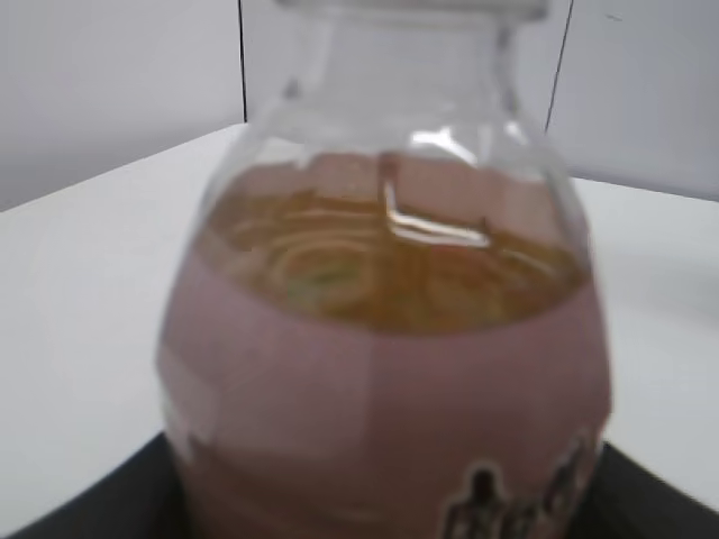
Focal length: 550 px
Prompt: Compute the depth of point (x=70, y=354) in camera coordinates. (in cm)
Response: 28.4 centimetres

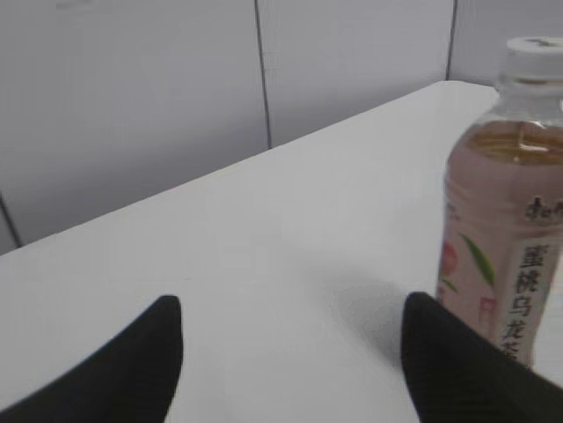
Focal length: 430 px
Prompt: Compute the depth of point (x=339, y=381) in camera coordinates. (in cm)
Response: 28.4 centimetres

